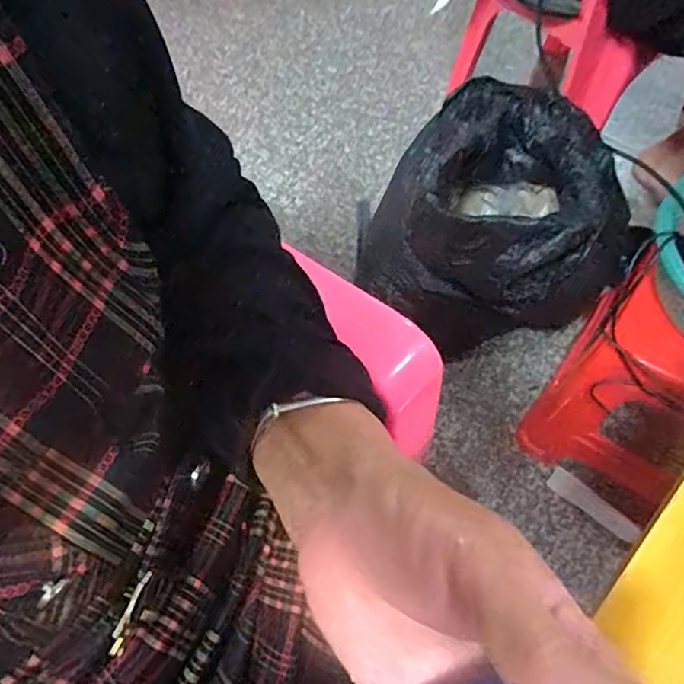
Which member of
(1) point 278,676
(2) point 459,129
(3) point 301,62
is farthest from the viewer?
(3) point 301,62

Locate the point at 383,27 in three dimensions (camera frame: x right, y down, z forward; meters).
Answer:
(0.101, -0.766, 1.406)

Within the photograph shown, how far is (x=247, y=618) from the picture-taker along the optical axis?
34.2 cm

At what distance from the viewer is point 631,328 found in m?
0.633

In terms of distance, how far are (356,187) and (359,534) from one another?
0.992m

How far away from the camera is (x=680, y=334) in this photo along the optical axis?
1.962 ft

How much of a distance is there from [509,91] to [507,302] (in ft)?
1.015

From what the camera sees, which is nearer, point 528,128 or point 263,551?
point 263,551

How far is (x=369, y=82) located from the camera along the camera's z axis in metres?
1.306

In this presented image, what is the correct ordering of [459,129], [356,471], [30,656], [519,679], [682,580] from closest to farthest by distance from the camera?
[519,679]
[356,471]
[30,656]
[682,580]
[459,129]

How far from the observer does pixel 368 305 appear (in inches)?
14.47

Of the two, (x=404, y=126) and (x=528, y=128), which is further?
(x=404, y=126)

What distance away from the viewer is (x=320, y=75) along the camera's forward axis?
1317 millimetres

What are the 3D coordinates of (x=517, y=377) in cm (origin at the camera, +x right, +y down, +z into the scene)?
(27.4, 5.5, 90.1)

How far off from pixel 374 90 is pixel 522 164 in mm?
559

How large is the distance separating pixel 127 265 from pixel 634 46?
34.44 inches

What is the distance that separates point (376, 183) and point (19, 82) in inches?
38.41

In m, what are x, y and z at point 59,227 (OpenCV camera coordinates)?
(-0.103, -0.042, 0.209)

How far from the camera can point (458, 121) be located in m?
0.758

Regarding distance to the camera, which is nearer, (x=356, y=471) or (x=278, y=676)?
(x=356, y=471)

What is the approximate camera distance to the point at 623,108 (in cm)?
122.3

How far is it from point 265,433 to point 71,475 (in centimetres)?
8.1

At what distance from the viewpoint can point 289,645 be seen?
1.072 ft
